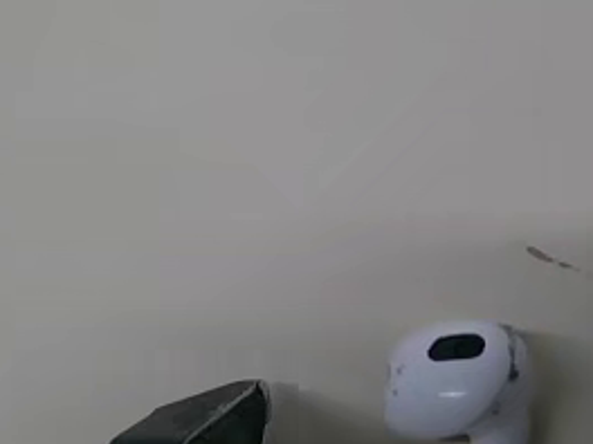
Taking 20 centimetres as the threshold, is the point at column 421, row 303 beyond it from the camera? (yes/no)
No.
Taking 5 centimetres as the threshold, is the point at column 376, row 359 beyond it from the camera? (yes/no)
Yes.
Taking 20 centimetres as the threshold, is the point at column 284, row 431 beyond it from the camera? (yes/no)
No.
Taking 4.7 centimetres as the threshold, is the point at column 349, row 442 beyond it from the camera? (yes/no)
Yes.
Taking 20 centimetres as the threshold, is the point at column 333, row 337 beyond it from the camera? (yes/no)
No.
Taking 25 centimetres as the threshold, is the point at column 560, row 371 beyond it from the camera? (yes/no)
No.
